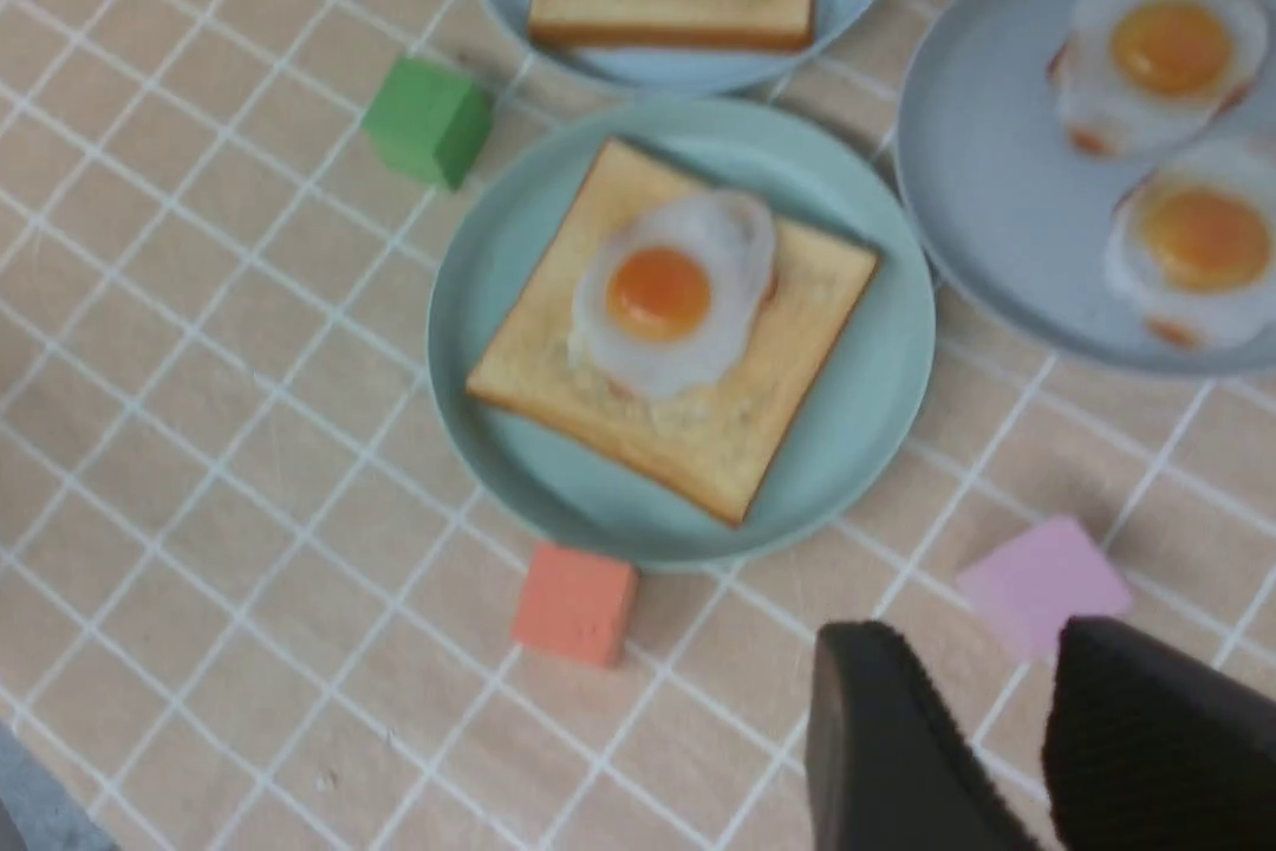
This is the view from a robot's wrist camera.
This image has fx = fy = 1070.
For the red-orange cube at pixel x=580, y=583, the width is 3.8 cm.
